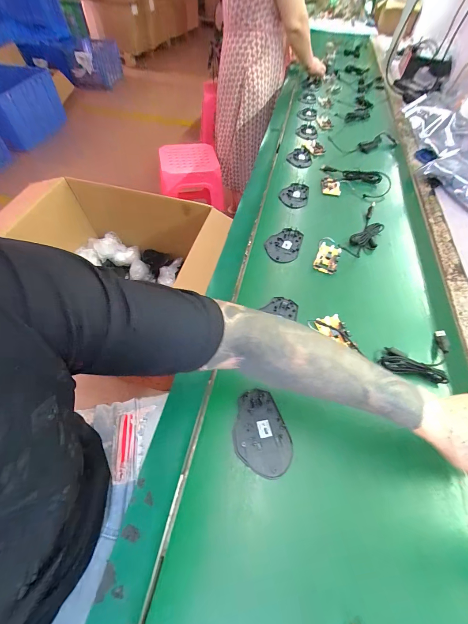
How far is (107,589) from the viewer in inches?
10.72

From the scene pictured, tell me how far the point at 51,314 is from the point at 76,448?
17.6 centimetres

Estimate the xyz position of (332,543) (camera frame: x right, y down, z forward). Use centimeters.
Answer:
(13.9, 32.7, 37.8)

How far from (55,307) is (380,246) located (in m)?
0.637

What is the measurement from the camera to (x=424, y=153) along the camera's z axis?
92.2 cm

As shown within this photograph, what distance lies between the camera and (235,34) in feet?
3.577

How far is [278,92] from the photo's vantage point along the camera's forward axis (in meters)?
1.304

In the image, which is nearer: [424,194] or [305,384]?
[305,384]

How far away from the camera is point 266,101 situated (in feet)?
4.267

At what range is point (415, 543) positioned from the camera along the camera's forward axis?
0.342m

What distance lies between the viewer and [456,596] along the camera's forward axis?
1.010 ft

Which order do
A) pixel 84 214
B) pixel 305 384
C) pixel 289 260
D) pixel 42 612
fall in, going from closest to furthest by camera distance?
pixel 305 384 → pixel 42 612 → pixel 289 260 → pixel 84 214

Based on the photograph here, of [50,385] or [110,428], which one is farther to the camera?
[110,428]

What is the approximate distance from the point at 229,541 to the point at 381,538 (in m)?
0.211

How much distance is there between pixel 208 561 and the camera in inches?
15.19

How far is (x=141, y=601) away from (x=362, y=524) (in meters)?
0.295

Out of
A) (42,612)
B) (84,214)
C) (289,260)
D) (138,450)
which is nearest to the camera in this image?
(42,612)

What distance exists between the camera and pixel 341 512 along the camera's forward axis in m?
0.393

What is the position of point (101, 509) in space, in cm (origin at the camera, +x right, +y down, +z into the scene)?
(-20.4, 30.5, 41.3)

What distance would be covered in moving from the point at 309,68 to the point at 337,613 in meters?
1.769

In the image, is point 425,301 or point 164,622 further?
point 425,301

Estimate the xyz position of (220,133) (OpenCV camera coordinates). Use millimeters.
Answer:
(-67, -913, 1369)

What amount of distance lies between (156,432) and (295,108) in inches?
52.39
